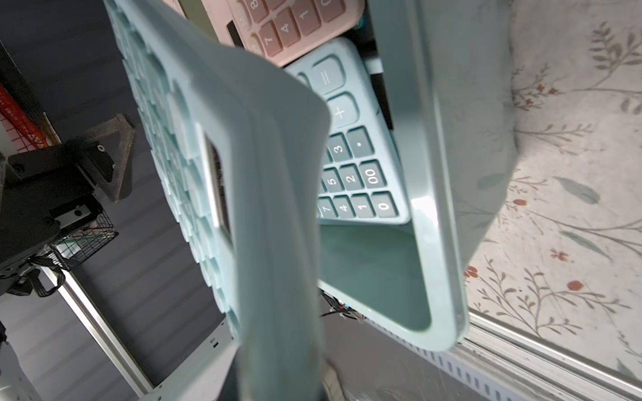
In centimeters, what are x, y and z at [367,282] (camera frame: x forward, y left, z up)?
(21.9, -2.9, -5.2)

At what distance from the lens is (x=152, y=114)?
125mm

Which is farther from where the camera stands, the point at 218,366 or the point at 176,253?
the point at 176,253

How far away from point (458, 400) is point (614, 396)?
0.689 ft

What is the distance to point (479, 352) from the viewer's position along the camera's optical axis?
0.387m

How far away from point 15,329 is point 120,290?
0.593ft

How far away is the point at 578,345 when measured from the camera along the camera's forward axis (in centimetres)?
29.3

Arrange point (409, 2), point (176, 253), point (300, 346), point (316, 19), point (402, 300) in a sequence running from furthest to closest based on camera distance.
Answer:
point (176, 253) → point (402, 300) → point (316, 19) → point (409, 2) → point (300, 346)

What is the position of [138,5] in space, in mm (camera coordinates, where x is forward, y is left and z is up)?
(93, 62, 62)

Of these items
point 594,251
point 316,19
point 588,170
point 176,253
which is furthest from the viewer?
point 176,253

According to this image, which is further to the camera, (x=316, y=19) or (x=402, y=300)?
(x=402, y=300)

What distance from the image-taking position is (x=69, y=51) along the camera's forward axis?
473mm

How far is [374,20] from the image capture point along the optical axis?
0.103m

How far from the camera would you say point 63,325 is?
1.790ft

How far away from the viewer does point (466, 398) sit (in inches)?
17.78

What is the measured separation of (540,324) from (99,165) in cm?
41.6

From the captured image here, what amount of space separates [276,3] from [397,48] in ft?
0.366

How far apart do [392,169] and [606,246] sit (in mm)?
158

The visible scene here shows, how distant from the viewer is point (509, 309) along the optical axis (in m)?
0.323

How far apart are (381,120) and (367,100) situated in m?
0.015

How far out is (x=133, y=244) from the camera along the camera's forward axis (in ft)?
1.999

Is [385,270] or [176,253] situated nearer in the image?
[385,270]

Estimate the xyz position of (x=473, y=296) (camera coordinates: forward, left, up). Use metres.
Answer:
(0.350, -0.155, -0.092)
